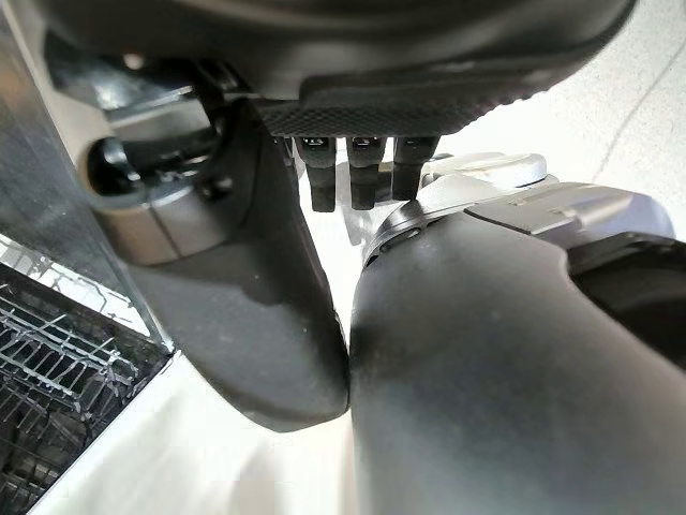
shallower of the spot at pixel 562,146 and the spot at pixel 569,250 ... The spot at pixel 569,250.
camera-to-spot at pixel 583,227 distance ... 0.071 m.
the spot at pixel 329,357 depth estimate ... 0.075 m.
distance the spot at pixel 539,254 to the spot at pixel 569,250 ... 0.005 m.
